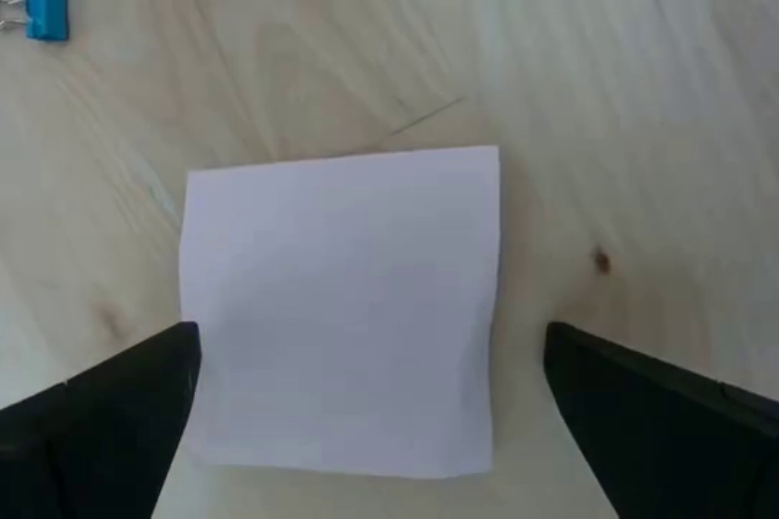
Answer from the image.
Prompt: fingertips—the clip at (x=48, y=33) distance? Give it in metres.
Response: About 0.104 m.

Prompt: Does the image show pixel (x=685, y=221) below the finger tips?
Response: No.

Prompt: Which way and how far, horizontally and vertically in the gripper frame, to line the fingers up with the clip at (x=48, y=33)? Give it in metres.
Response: Left by 0.075 m, then up by 0.068 m.

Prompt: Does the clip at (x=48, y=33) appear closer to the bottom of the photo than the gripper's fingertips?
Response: No.

